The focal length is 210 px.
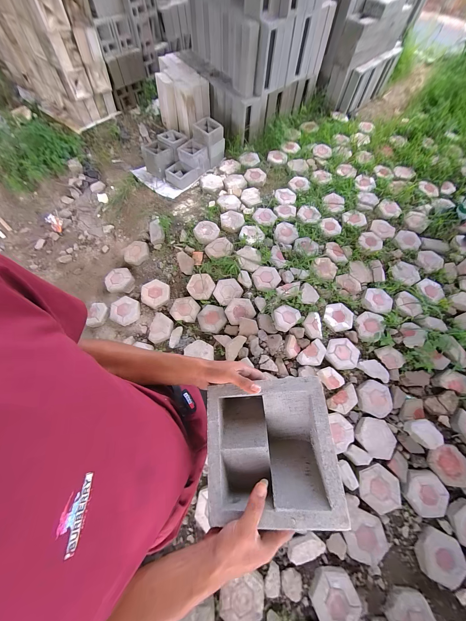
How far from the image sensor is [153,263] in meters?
1.714

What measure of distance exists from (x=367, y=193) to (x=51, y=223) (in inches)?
113.64

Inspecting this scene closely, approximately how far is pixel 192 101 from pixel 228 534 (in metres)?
2.822

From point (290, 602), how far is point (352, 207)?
103.69 inches

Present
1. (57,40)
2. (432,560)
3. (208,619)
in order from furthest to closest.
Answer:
(57,40) > (432,560) > (208,619)

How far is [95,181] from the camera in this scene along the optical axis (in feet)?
6.298

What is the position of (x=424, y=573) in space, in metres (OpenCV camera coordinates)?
(0.916, 1.262, 0.990)

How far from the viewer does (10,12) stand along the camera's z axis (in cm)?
150.0

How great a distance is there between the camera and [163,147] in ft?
6.107

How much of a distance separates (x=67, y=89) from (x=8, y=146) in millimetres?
658

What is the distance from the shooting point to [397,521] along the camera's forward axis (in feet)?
3.565

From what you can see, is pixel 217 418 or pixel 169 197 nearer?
pixel 217 418

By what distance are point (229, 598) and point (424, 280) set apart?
2.256m

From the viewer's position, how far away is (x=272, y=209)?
192.1 centimetres

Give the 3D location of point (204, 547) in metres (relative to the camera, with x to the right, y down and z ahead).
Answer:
(-0.040, 0.334, 0.294)

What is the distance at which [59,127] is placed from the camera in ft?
6.202

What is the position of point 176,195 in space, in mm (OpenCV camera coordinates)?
(-518, -1058, 1990)

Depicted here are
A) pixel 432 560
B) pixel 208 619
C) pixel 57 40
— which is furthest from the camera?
pixel 57 40

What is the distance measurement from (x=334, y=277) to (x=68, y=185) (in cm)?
235.1

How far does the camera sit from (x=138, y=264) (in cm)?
171.9

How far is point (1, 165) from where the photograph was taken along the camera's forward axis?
177.0cm

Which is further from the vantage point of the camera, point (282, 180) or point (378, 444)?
point (282, 180)
